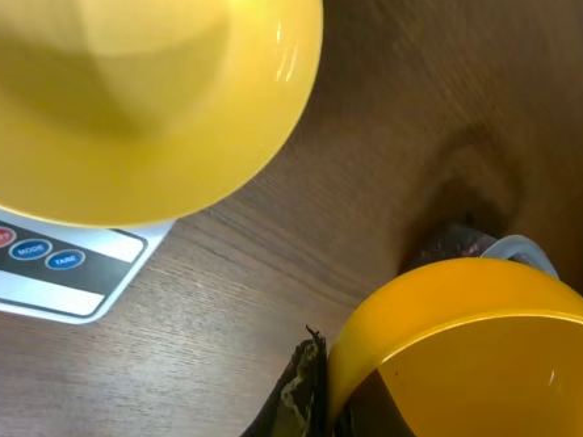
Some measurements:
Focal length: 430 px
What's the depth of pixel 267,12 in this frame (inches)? Roughly 5.9 in.
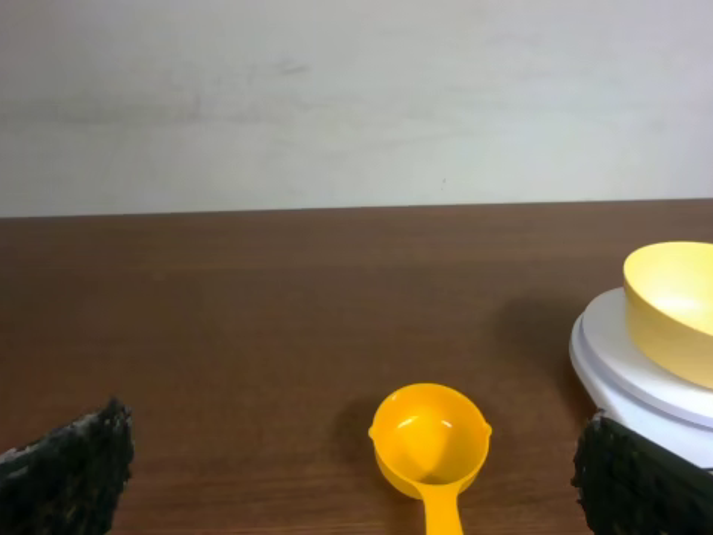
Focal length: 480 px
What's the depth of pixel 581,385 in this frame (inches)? Roughly 13.4 in.
